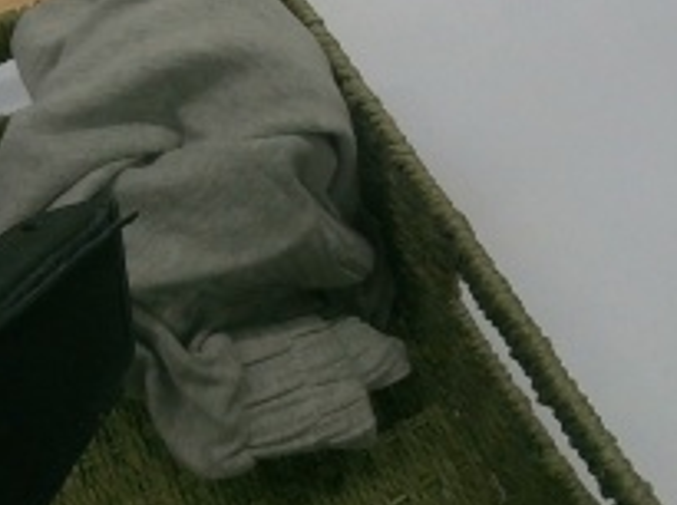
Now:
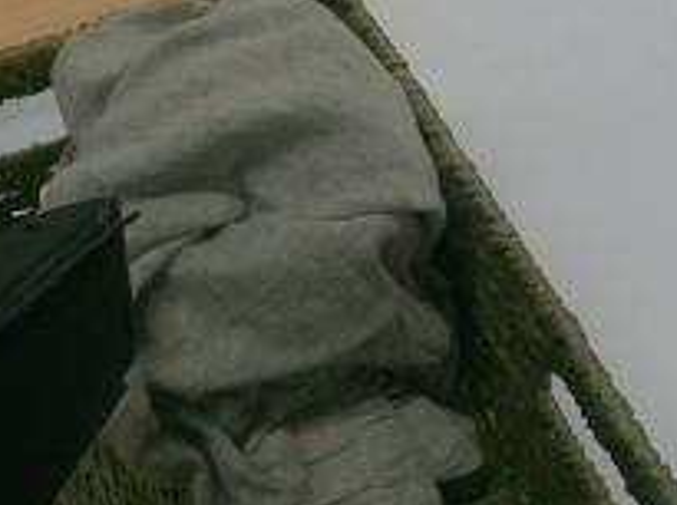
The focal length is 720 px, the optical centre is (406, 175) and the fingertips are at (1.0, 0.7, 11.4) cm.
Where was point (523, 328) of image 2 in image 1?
[427, 235]
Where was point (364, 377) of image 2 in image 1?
[301, 300]
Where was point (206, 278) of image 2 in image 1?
[144, 192]
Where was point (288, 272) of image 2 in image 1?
[214, 183]
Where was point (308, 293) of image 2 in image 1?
[233, 202]
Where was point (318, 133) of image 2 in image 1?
[237, 69]
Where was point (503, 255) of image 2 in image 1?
[404, 171]
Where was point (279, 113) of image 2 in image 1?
[202, 52]
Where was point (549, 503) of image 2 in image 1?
[476, 413]
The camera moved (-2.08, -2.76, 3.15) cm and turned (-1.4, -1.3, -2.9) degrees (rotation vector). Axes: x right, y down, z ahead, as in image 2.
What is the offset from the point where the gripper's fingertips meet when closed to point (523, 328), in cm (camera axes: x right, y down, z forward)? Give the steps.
Same point in image 1: (427, 235)
Lens distortion: small
Corrected for the turn = (427, 235) rotated by (1.4, 1.3, 2.9) degrees = (441, 219)
Parallax in y = 219 - 328 = -109 px
Pixels from centre = 219 - 175 = 44 px
Depth = (focal length × move down - pixels from centre × move ahead) / parallax = (720 × (-2.76) - 44 × 3.15) / (-109) = (-1987.2 - 138.6) / (-109) = -2125.8 / (-109) = 19.5 cm
Right of the camera = (x - centre x) × depth / focal length = (523 - 406) × 19.5 / 720 = 3.2 cm
Down from the camera = (y - centre y) × depth / focal length = (328 - 175) × 19.5 / 720 = 4.1 cm
Offset = (right, down, depth) - fingertips = (3.2, 4.1, 19.5) - (1.0, 0.7, 11.4) = (2.2, 3.4, 8.1) cm
Would closing now pinch that exact spot? no
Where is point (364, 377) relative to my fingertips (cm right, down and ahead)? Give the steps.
Same point in image 1: (301, 300)
Lens distortion: small
Corrected for the turn = (301, 300) rotated by (1.4, 1.3, 2.9) degrees = (312, 277)
Parallax in y = 277 - 377 = -100 px
Pixels from centre = 277 - 175 = 102 px
Depth = (focal length × move down - pixels from centre × move ahead) / parallax = (720 × (-2.76) - 102 × 3.15) / (-100) = (-1987.2 - 321.3) / (-100) = -2308.5 / (-100) = 23.1 cm
Right of the camera = (x - centre x) × depth / focal length = (364 - 406) × 23.1 / 720 = -1.3 cm
Down from the camera = (y - centre y) × depth / focal length = (377 - 175) × 23.1 / 720 = 6.5 cm
Offset = (right, down, depth) - fingertips = (-1.3, 6.5, 23.1) - (1.0, 0.7, 11.4) = (-2.3, 5.8, 11.7) cm
Would closing now pinch that exact spot? no
